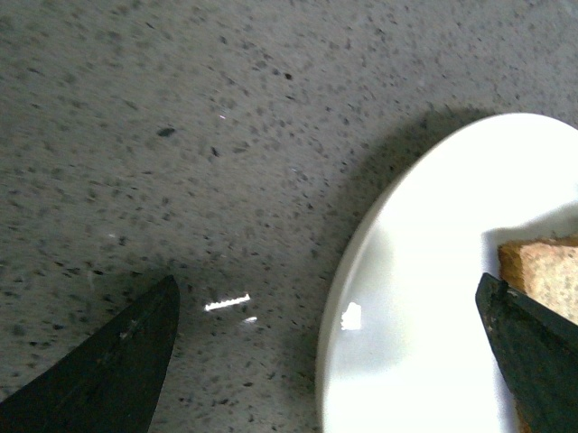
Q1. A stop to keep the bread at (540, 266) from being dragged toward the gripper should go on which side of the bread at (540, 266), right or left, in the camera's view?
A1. left

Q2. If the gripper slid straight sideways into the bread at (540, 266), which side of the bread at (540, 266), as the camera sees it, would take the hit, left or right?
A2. left

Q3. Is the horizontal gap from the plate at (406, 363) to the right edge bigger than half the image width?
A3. no

